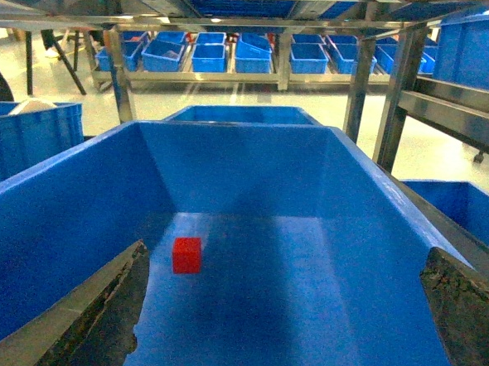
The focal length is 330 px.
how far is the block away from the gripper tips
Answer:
35.7 cm
